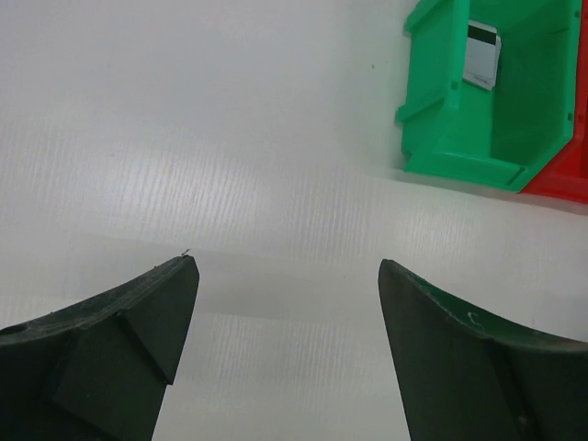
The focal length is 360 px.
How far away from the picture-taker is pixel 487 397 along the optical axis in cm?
6.2

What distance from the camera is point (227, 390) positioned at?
28.7cm

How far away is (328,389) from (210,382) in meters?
0.100

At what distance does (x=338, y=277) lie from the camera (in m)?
0.314

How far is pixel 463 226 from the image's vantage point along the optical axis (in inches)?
13.75

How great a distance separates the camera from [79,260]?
0.262 metres

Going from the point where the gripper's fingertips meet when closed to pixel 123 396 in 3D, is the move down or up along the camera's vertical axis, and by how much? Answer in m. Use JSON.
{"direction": "down", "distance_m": 0.027}

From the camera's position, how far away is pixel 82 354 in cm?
7.1

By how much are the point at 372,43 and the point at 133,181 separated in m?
0.242

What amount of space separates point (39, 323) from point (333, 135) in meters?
0.272

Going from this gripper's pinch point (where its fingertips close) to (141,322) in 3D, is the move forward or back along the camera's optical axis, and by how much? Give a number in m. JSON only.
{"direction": "back", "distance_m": 0.053}

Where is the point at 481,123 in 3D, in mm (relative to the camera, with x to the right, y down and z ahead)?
(182, -100, 353)

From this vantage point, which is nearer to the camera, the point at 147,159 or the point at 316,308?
the point at 147,159

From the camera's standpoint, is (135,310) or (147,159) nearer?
(135,310)

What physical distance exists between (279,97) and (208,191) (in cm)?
10.0

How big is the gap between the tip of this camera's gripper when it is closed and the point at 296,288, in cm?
15.9

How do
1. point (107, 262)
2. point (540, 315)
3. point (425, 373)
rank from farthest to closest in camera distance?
point (540, 315) → point (107, 262) → point (425, 373)

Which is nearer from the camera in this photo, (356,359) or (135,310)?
(135,310)

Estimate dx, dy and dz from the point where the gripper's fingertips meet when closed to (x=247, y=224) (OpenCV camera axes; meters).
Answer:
(-0.037, -0.016, 0.145)

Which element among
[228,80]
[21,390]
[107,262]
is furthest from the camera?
[228,80]

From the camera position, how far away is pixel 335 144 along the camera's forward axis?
316mm

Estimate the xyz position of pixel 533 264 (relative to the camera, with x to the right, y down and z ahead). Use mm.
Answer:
(246, 42, 372)

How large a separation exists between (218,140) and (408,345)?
0.763 ft

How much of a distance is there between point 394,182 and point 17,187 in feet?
0.981

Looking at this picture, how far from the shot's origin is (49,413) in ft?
0.215

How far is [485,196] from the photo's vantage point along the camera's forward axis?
35.7 cm

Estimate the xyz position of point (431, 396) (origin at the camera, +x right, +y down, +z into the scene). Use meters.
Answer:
(0.033, 0.042, 0.088)
